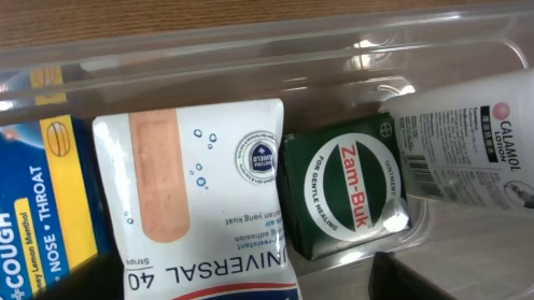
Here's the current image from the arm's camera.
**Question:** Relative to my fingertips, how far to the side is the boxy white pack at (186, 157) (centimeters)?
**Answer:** left by 2.4 cm

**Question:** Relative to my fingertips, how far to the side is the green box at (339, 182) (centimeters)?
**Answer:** right by 4.8 cm

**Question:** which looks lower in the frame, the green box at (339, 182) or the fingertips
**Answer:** the fingertips

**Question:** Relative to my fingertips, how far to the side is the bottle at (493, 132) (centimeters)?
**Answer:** right by 9.8 cm

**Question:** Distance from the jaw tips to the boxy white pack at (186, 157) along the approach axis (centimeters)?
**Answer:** 6.0 cm

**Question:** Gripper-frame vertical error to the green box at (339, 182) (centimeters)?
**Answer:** down by 2.2 cm

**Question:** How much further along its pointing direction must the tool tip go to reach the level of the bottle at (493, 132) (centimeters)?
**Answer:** 5.5 cm

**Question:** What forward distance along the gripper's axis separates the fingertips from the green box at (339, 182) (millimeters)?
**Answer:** 81 mm

